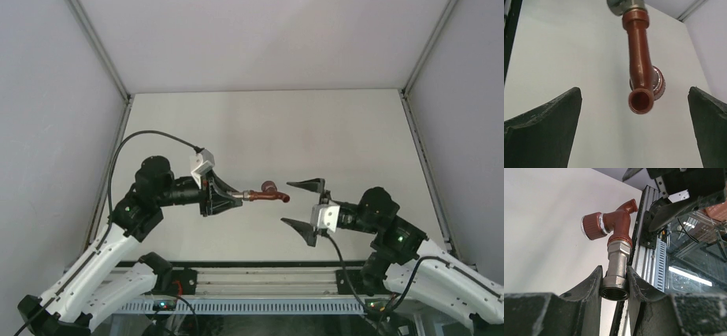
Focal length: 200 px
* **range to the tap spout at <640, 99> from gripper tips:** 0.5 inches
